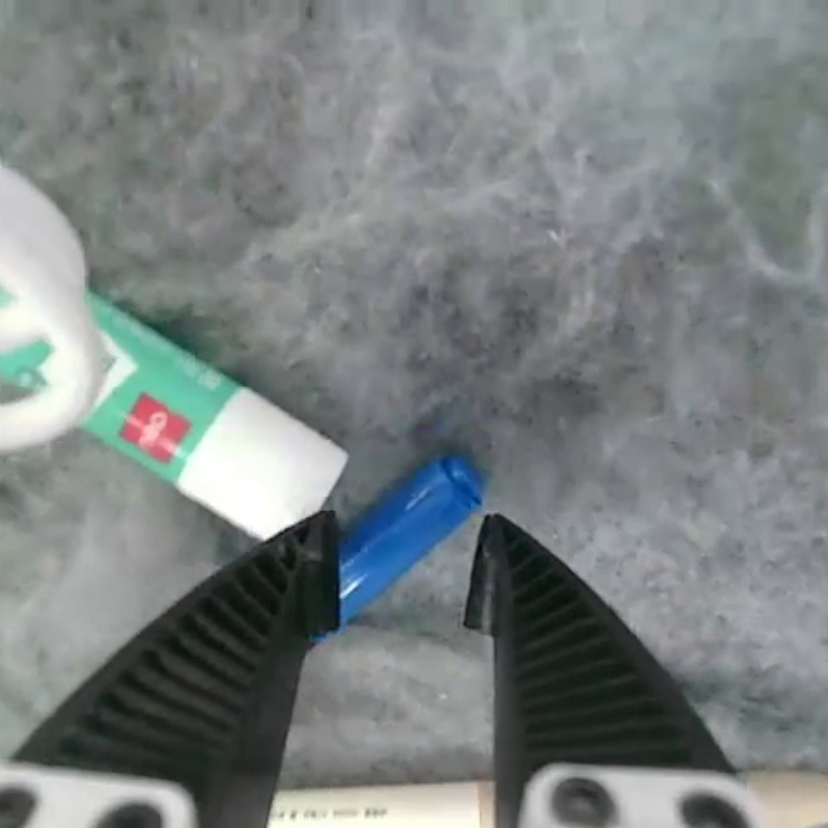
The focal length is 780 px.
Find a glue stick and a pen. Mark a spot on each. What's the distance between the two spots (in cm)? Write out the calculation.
Glue stick: pixel (192, 433), depth: about 12.4 cm
Pen: pixel (416, 513), depth: about 12.7 cm
Offset across the image: about 3.8 cm
Depth offset = 12.7 - 12.4 = 0.3 cm
Straight-line distance = sqrt(offset across the image^2 + depth offset^2) = sqrt(3.8^2 + 0.3^2) = 3.8 cm
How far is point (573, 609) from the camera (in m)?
0.104
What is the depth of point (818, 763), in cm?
13.5
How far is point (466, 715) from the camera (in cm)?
14.4
